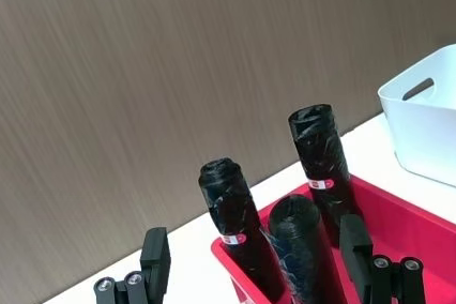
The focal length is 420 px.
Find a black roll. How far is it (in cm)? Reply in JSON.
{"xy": [298, 239], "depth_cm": 28.3}
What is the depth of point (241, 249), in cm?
40.7
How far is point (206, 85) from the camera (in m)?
0.592
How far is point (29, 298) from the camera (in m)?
0.537
